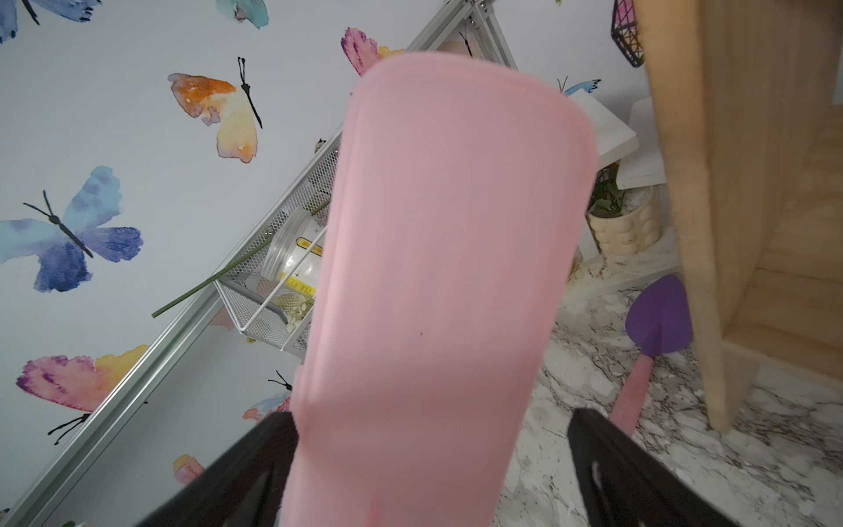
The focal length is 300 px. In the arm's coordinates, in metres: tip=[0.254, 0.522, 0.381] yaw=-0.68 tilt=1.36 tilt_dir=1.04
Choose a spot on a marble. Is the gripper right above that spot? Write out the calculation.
Marble: pixel (765, 471)
Spot straight below the gripper: (444, 435)
Gap right in the image ≈ 0.130 m
Gap up in the image ≈ 0.054 m, ignoring height (the point only appears below the landing spot because of the viewpoint)
Image right, in the arm's axes = (cos(yaw), sin(yaw)) = (cos(-0.68), sin(-0.68)) = (0.778, -0.629)
Image up, in the arm's axes = (-sin(yaw), cos(yaw)) = (0.629, 0.778)
Move = gap right · image right + gap up · image up = 0.130 · (0.778, -0.629) + 0.054 · (0.629, 0.778) = (0.135, -0.040) m
Target = tip + move = (0.254, 0.522) + (0.135, -0.040) = (0.389, 0.482) m
Distance to move = √(0.135² + (-0.040)²) = 0.141 m
Lined up (within 0.02 m)? 0.141 ≥ 0.02, so no
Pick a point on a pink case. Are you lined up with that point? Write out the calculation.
Pink case: pixel (466, 169)
Spot straight below the gripper: (444, 435)
Gap right in the image ≈ 0.043 m
Gap up in the image ≈ 0.040 m
Image right, in the arm's axes = (cos(yaw), sin(yaw)) = (cos(-0.68), sin(-0.68)) = (0.778, -0.629)
Image up, in the arm's axes = (-sin(yaw), cos(yaw)) = (0.629, 0.778)
Move = gap right · image right + gap up · image up = 0.043 · (0.778, -0.629) + 0.040 · (0.629, 0.778) = (0.059, 0.004) m
Target = tip + move = (0.254, 0.522) + (0.059, 0.004) = (0.313, 0.526) m
Distance to move = √(0.059² + 0.004²) = 0.059 m
Lined up (within 0.02 m)? 0.059 ≥ 0.02, so no
